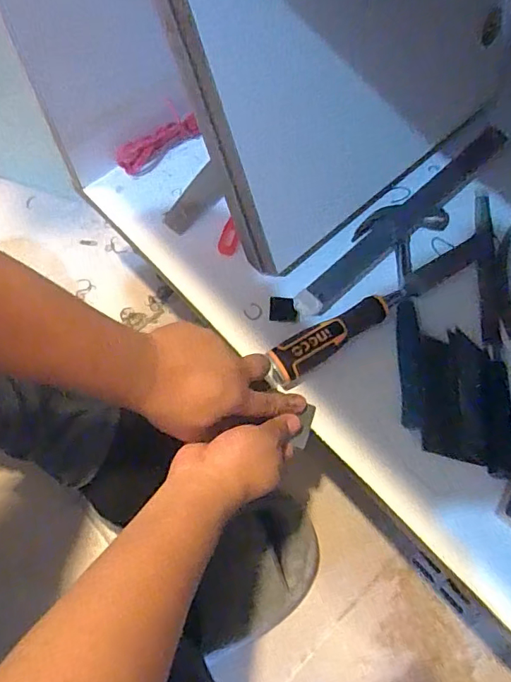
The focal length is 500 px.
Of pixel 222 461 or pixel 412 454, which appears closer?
pixel 222 461

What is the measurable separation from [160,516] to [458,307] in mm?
354

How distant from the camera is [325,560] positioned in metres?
0.591

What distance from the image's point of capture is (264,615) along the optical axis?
51.7 cm

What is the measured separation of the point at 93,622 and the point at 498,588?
33.9 cm

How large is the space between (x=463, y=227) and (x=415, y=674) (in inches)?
19.35

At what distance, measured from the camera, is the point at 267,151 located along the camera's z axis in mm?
492

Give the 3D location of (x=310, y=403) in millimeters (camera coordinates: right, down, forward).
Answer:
(53, 60, 487)

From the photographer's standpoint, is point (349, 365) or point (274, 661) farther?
point (274, 661)

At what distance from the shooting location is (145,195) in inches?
22.58

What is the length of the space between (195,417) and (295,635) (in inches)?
12.85

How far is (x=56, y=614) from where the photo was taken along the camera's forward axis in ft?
0.937

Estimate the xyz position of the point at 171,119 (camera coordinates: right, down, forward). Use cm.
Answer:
(-9.9, -26.1, 58.6)

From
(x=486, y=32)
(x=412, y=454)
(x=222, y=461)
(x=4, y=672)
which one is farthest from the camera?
(x=486, y=32)

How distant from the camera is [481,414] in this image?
1.584 feet

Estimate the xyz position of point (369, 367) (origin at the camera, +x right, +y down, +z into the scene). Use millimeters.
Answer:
(113, 26, 500)

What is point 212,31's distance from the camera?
397mm

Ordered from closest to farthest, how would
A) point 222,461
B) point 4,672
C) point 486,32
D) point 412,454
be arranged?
point 4,672, point 222,461, point 412,454, point 486,32

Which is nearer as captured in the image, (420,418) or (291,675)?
(420,418)

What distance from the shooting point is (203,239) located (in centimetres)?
55.5

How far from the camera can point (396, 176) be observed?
22.77 inches

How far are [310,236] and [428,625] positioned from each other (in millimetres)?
452

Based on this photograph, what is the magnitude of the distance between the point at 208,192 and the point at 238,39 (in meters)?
0.174
